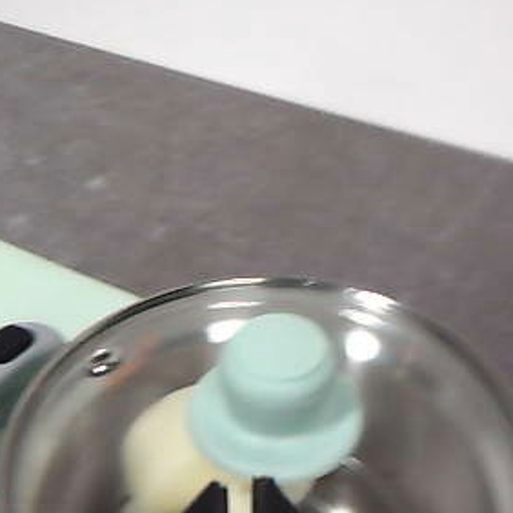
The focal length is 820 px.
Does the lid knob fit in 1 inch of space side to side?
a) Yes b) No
b
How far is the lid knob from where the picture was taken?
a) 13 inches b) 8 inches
b
